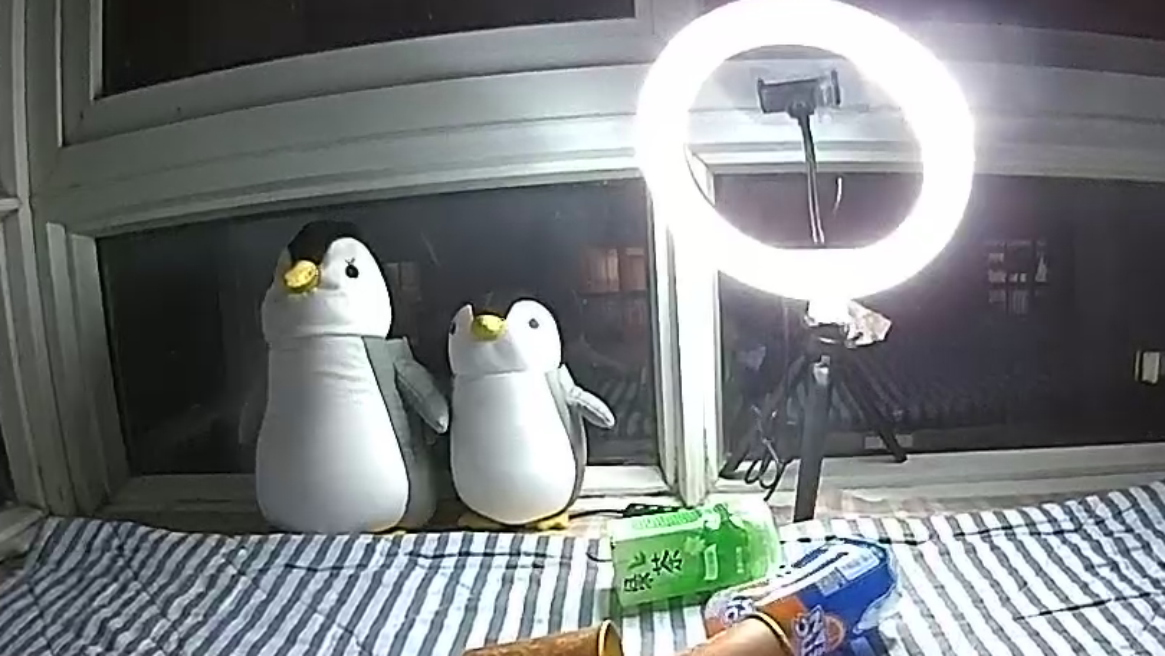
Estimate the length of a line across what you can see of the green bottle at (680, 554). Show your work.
Real size ~ 12.2 cm
Opposite edges: (615, 567), (777, 535)
Size in the image = sqrt((777 - 615)**2 + (567 - 535)**2) = 165 px
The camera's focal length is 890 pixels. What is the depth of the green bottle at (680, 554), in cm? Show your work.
Distance from the camera = focal length * real size / size in the image = 890 * 12.2 / 165 = 65.8 cm
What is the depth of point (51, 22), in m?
0.766
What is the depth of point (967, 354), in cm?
90.5
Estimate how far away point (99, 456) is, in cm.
92.9
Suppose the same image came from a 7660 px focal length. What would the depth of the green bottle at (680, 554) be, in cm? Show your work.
Distance from the camera = focal length * real size / size in the image = 7660 * 12.2 / 165 = 566.4 cm
